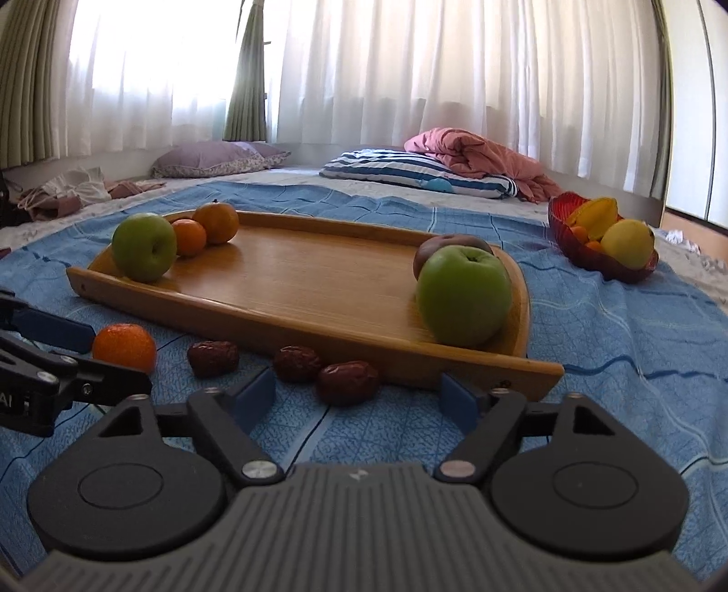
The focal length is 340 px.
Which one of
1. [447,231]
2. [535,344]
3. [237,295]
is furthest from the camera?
[447,231]

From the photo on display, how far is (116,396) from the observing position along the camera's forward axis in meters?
0.113

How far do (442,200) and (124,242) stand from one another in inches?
33.48

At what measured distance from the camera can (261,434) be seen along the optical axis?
133mm

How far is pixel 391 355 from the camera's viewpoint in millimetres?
168

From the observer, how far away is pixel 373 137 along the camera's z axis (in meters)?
1.638

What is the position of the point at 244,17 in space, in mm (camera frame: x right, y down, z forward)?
(-656, -1533, 1364)

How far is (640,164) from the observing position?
1.234 m

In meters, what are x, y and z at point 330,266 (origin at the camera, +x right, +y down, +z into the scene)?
(-0.028, -0.022, 0.313)

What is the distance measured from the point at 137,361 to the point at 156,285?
0.436ft

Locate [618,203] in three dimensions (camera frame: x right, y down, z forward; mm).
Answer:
(1346, -456, 1362)

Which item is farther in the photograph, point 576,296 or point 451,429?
point 576,296

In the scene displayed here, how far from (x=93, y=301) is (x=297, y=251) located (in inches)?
8.21

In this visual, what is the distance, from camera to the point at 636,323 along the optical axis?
0.827 feet

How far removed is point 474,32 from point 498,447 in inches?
74.18

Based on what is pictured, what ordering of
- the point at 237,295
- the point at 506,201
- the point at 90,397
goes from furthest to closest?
the point at 506,201 → the point at 237,295 → the point at 90,397

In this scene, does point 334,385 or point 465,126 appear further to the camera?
point 465,126

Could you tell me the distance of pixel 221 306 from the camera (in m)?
0.186

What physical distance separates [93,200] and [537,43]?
1962 millimetres

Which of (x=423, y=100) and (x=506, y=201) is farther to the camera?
(x=423, y=100)

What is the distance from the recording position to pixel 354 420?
0.148m

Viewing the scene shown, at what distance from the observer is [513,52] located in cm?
125.8

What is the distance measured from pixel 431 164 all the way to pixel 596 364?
3.526 feet
